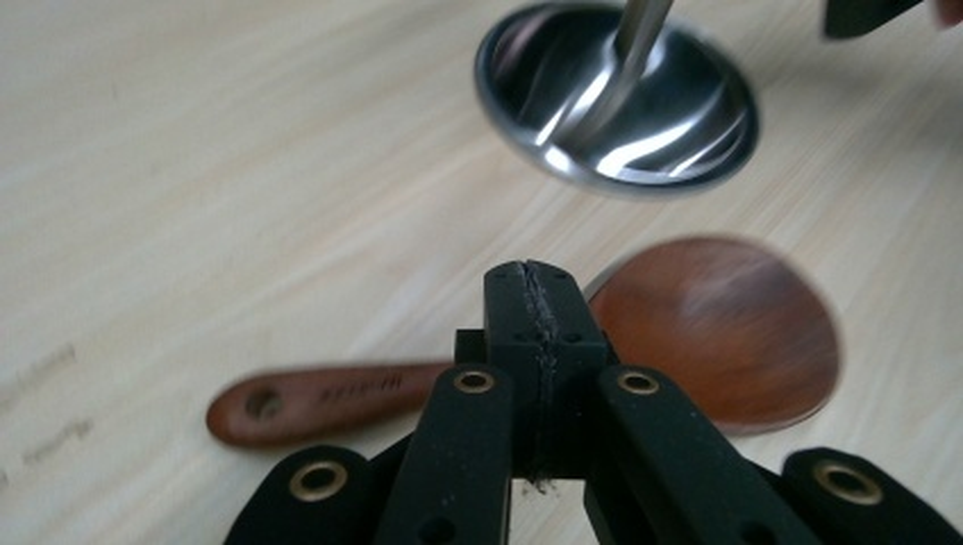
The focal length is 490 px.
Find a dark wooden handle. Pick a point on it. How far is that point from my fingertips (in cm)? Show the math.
Where the fingertips would meet: at (526, 300), depth ≈ 11.2 cm
Dark wooden handle: at (285, 407), depth ≈ 14.7 cm
Forward = object depth − fingertip depth = 14.7 − 11.2 = 3.5 cm
Right of the fingertips ≈ -6.9 cm
Down from the fingertips ≈ 3.4 cm
Total distance = √(forward² + right² + down²) = √(3.5² + (-6.9)² + 3.4²) = 8.5 cm
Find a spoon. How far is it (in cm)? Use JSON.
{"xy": [709, 314], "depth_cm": 17.8}
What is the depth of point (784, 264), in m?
0.185
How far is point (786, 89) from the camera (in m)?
0.267
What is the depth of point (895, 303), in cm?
20.3
